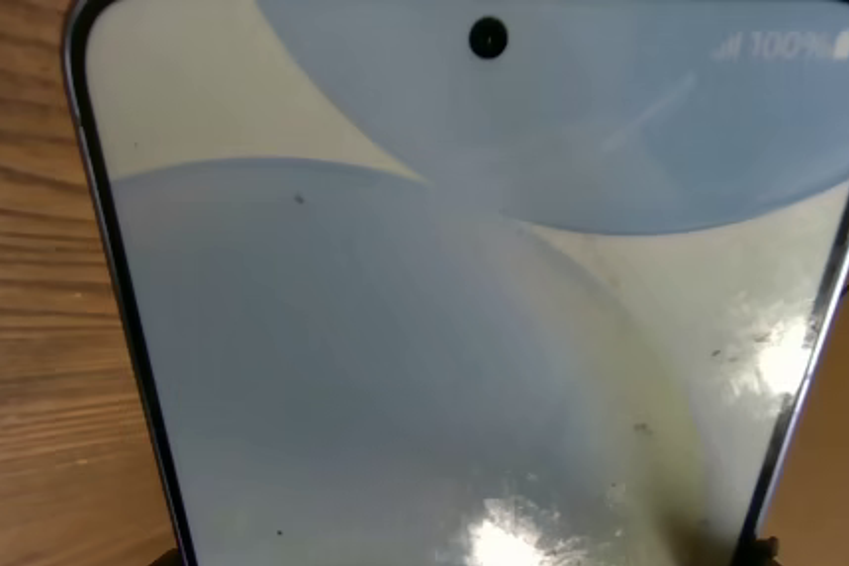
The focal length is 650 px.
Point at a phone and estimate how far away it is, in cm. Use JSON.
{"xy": [481, 216], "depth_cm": 6.3}
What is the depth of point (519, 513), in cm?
8.0
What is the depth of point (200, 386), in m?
0.073
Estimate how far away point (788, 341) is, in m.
0.068
